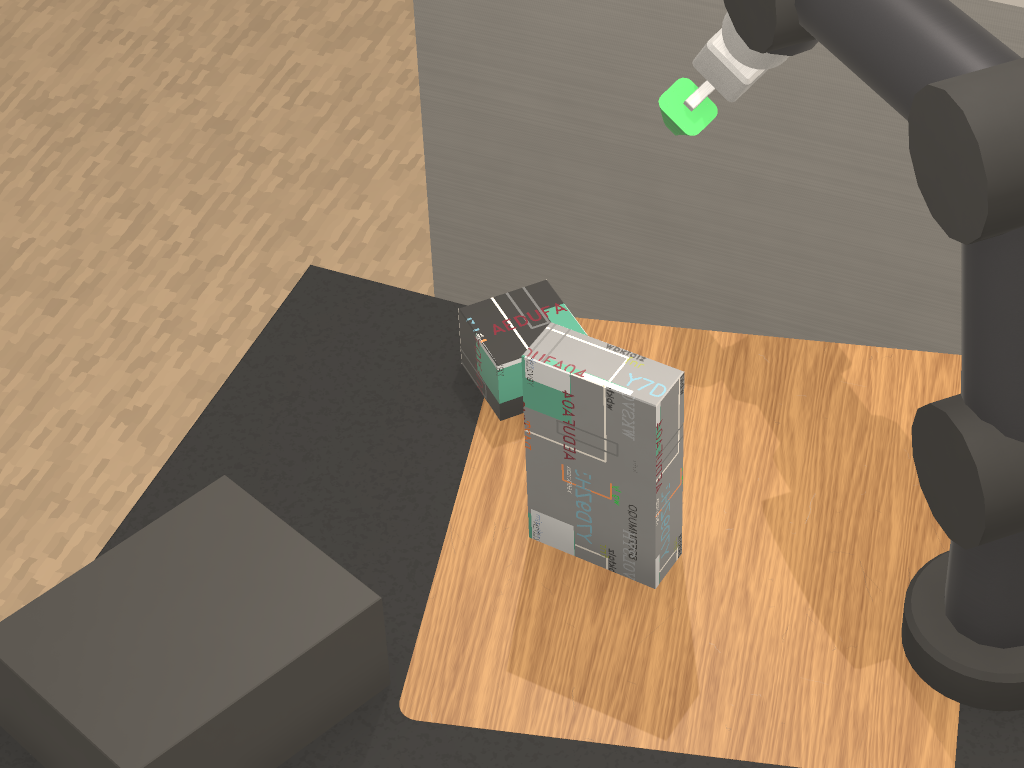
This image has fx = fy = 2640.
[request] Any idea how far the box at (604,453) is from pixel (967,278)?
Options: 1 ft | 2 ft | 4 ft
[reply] 1 ft
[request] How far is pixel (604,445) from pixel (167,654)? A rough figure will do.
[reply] 1 ft
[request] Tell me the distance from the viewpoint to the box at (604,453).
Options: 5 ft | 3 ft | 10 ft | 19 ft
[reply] 5 ft
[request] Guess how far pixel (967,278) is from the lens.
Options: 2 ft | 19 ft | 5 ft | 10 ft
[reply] 5 ft
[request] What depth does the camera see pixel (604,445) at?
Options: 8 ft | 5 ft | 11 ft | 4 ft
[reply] 5 ft
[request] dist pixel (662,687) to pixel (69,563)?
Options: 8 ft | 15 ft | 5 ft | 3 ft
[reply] 5 ft
